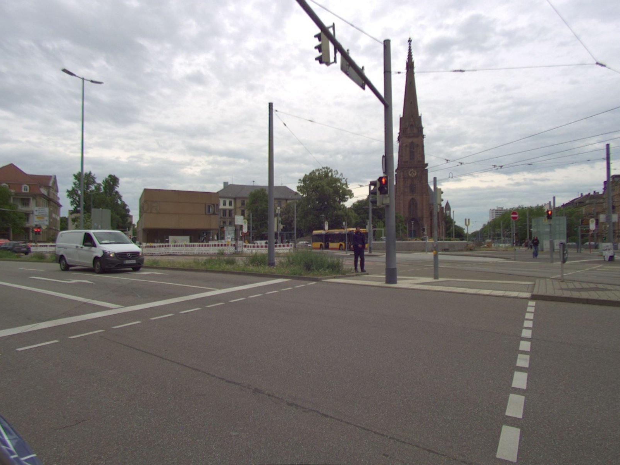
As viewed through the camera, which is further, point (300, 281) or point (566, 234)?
point (566, 234)

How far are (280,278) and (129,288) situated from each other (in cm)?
466

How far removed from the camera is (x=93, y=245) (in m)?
16.8

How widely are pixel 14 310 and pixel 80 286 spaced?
394cm

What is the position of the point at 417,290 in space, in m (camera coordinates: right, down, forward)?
(2.68, 1.40, 9.69)

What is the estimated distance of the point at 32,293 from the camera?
33.6 feet

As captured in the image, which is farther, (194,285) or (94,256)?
(94,256)

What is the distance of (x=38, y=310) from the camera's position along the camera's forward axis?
7.69 m

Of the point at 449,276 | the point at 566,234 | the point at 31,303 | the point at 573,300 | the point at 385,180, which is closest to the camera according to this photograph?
the point at 573,300

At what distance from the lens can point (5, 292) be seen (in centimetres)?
1057

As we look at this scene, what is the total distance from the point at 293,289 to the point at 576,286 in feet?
22.4

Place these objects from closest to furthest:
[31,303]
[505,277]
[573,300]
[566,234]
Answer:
[573,300], [31,303], [505,277], [566,234]

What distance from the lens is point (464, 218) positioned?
53933mm

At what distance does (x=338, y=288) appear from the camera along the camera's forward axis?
10.1 metres

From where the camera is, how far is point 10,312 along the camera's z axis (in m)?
7.67

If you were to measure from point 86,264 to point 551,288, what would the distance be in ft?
56.4

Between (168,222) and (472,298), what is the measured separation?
146ft

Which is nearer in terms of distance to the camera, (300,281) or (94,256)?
(300,281)

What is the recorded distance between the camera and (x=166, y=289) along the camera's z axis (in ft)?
34.7

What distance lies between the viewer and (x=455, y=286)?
33.2ft

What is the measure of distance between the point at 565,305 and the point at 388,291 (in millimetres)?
3611

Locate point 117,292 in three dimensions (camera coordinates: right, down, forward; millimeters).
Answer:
(-5191, 1566, 10348)

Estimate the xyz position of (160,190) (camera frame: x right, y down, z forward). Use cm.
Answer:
(-1849, -498, 4730)
